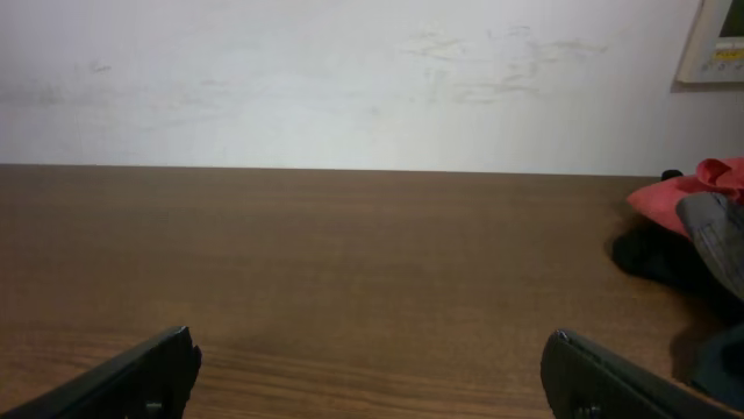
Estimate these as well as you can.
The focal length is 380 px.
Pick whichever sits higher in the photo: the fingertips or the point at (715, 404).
The fingertips are higher in the photo.

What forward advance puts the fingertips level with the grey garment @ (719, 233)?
The grey garment @ (719, 233): 22.6 centimeters.

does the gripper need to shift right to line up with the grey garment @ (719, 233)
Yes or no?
Yes.

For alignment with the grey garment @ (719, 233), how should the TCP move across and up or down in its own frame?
It's 31.3 centimeters right and 8.8 centimeters down.

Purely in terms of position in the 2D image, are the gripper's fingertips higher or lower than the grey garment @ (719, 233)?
The gripper's fingertips are lower in the 2D image.

